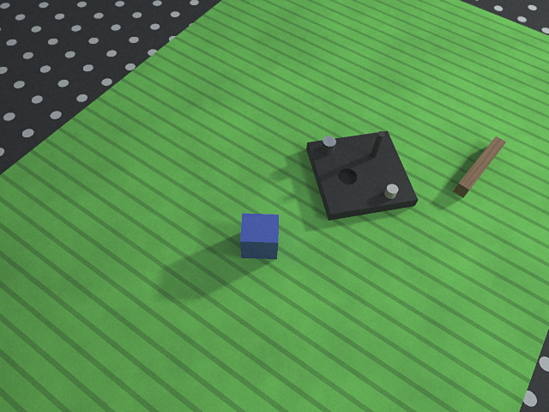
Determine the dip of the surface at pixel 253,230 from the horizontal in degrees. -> 0
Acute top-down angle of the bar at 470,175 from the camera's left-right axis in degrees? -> 49
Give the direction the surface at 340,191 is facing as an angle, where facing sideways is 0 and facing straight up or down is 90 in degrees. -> 90
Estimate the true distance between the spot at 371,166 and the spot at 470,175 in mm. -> 87
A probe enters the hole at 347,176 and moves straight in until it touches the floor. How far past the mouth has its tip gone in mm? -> 6
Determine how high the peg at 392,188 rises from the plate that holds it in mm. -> 8
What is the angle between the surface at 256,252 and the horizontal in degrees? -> 90
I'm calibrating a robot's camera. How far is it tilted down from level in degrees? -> 58
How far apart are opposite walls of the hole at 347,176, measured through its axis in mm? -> 17
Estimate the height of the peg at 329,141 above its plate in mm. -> 12
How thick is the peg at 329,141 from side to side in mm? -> 12
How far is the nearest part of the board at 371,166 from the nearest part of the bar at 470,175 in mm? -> 40
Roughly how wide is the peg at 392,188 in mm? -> 10
